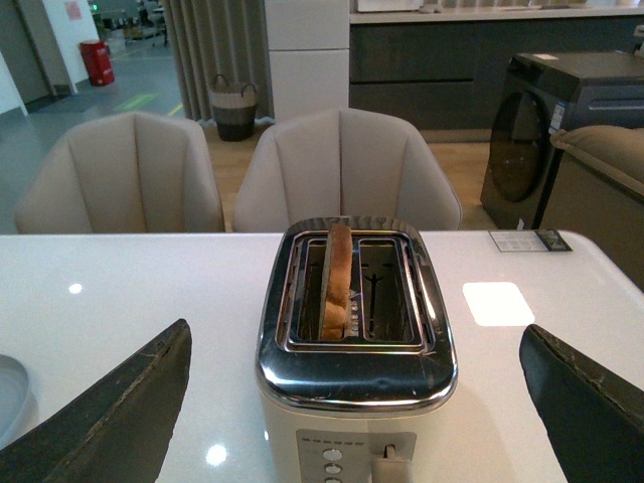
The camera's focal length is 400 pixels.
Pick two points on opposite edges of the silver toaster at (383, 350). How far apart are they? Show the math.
Physical size ~ 14.4 cm
Opposite edges: (257, 350), (454, 350)
Apparent size = 454 - 257 = 197 px
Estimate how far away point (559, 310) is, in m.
0.60
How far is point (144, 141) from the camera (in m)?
0.94
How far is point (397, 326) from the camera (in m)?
0.36
